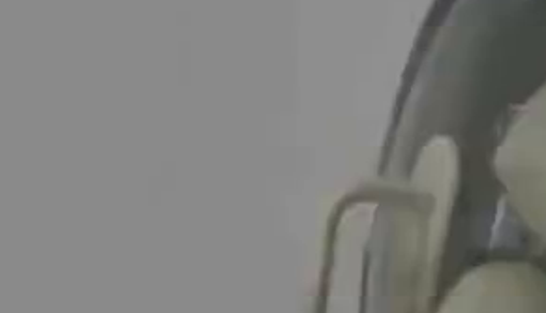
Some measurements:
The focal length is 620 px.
Comparing how far the spot at (329,59) and the spot at (451,237) are from the camera, the nearer is the spot at (451,237).
The camera depth at the spot at (30,85) is 569mm.
In this image, the depth of the spot at (23,158) is roughly 559mm.
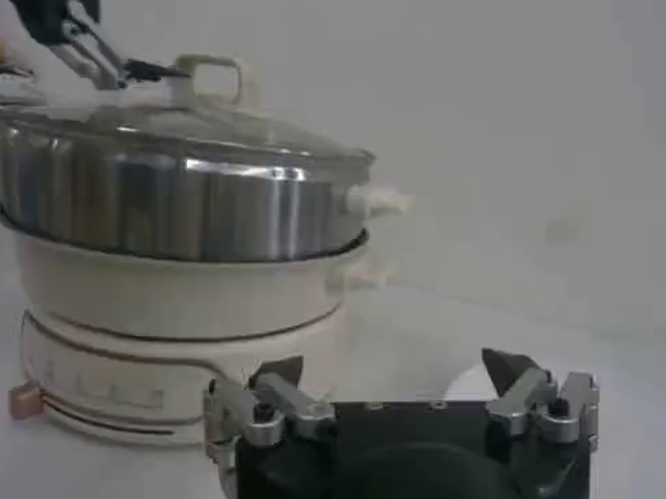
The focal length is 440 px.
Comparing how far the spot at (341,307) and the spot at (578,345) are from the camera, the nearer is the spot at (341,307).
The camera depth at the steamer @ (174,204) is 271mm.
In this image, the depth of the lid @ (181,130) is roughly 284mm.
